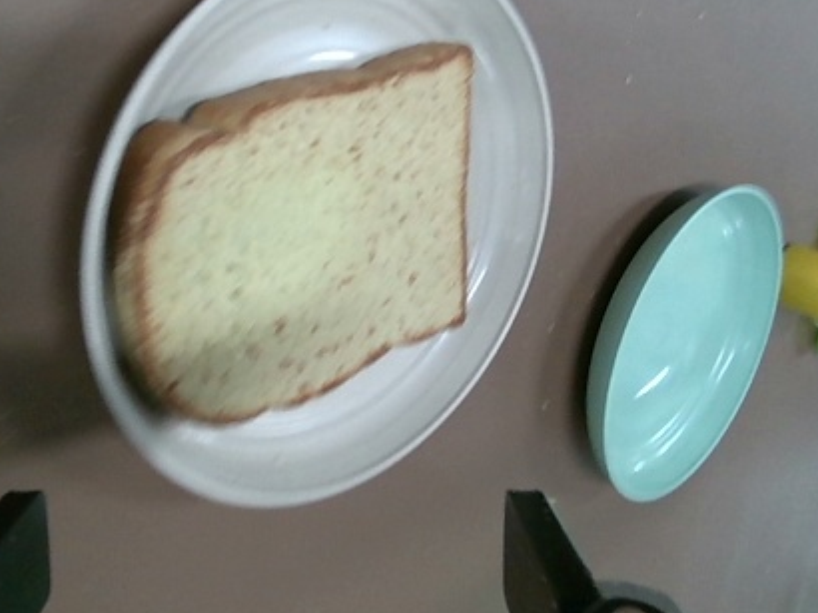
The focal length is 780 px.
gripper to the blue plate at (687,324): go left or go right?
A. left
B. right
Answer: B. right
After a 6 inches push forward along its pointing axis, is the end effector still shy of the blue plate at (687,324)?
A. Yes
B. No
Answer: A. Yes
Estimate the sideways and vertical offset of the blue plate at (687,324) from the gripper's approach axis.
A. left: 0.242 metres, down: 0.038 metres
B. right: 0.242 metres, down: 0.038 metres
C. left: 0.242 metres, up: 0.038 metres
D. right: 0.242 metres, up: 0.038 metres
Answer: B. right: 0.242 metres, down: 0.038 metres
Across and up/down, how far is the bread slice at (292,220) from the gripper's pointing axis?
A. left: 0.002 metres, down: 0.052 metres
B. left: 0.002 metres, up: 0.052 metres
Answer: B. left: 0.002 metres, up: 0.052 metres
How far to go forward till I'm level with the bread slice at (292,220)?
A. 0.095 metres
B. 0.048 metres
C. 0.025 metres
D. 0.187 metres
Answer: A. 0.095 metres
